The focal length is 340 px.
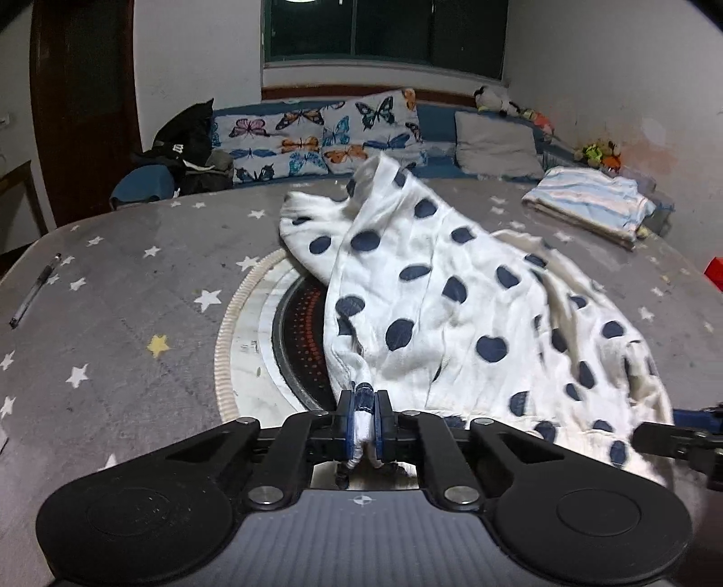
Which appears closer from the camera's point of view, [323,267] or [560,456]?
[560,456]

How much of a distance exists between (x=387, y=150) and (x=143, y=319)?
5.788ft

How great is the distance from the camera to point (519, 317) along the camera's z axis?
0.690 ft

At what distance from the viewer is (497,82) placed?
228.6 cm

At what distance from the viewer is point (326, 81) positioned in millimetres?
2012

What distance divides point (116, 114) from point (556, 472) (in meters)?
2.514

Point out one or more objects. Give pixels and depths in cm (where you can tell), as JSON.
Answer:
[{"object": "folded striped cloth", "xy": [592, 203], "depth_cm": 42.9}, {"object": "pen", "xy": [34, 289]}, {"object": "grey star-patterned table", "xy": [113, 316], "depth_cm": 23.6}]

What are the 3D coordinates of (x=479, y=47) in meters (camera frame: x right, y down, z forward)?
(1.022, -2.385, 2.135)

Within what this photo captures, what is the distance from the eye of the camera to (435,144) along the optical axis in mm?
1843

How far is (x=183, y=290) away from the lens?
268mm

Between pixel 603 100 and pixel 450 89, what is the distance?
123.0 centimetres

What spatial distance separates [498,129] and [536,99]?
0.834 metres

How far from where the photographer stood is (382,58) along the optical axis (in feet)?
6.991

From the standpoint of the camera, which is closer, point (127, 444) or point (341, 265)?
point (127, 444)

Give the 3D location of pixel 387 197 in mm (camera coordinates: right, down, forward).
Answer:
(18, -92, 251)

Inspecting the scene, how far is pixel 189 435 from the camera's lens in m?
0.164

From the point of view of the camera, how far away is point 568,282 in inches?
10.38
